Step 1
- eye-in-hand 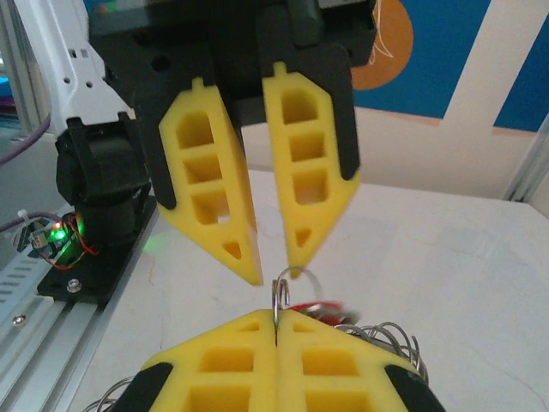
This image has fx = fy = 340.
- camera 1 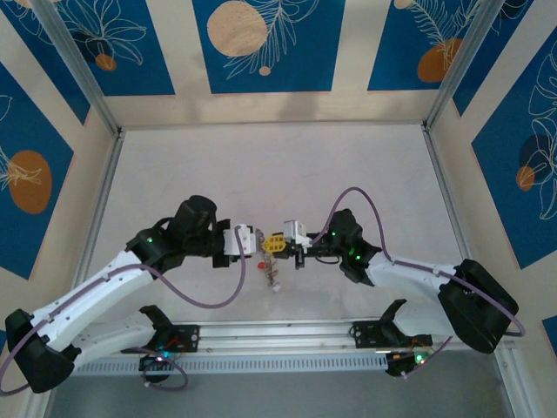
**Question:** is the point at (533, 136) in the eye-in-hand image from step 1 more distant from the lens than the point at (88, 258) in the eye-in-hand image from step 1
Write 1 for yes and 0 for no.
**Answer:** 1

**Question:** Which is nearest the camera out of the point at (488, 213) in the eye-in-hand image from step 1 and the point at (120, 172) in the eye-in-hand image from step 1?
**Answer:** The point at (120, 172) in the eye-in-hand image from step 1.

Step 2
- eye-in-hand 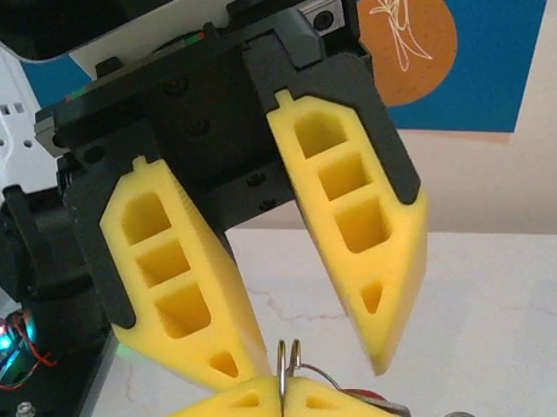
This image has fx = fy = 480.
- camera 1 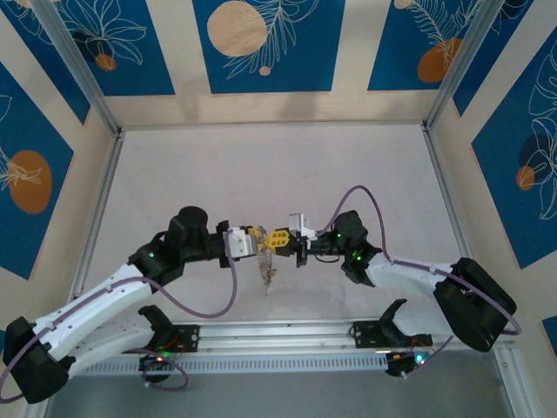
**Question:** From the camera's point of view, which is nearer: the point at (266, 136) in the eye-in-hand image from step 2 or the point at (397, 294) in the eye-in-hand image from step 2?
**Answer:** The point at (397, 294) in the eye-in-hand image from step 2.

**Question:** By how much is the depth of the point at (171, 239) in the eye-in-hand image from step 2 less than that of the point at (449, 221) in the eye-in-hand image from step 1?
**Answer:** 18.2 in.

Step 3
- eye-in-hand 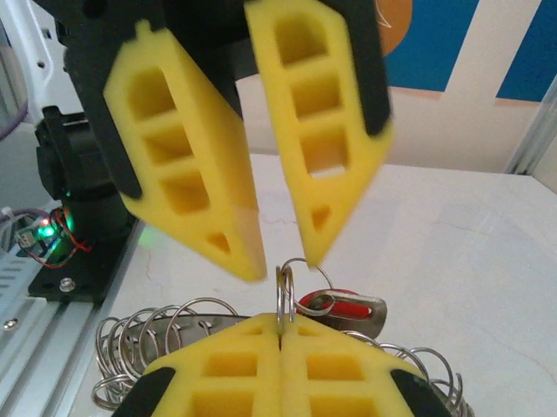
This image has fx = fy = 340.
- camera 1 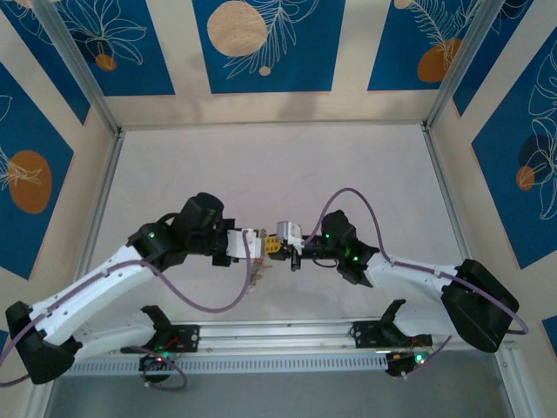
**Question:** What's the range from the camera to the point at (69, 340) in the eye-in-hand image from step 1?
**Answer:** 11.7 in.

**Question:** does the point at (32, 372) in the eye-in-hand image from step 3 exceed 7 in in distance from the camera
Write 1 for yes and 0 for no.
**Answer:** 1

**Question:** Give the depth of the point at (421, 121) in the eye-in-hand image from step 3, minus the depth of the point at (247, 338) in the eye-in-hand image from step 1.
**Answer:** 23.6 in.

